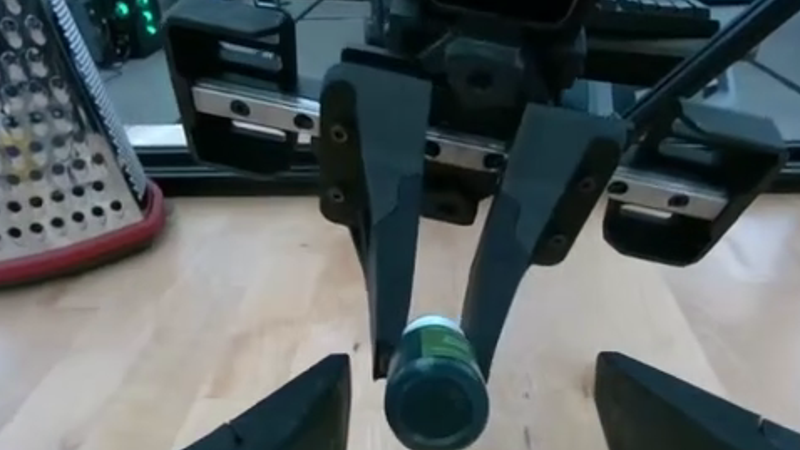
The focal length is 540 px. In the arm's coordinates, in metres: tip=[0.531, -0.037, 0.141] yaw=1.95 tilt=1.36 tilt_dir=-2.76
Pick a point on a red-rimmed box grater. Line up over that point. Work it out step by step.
Red-rimmed box grater: pixel (32, 194)
Spot straight below the gripper: (471, 371)
Error right in the picture ≈ -0.266 m
Error up in the picture ≈ 0.245 m
Picture right, in the arm's axes = (cos(yaw), sin(yaw)) = (cos(1.95), sin(1.95)) = (-0.370, 0.929)
Picture up, in the arm's axes = (-sin(yaw), cos(yaw)) = (-0.929, -0.370)
Move = error right × picture right + error up × picture up = -0.266 × (-0.370, 0.929) + 0.245 × (-0.929, -0.370) = (-0.129, -0.338) m
Target = tip + move = (0.531, -0.037) + (-0.129, -0.338) = (0.402, -0.375) m
Length of the move = √((-0.129)² + (-0.338)²) = 0.362 m
Lined up before the move (within 0.02 m)? 0.362 ≥ 0.02, so no
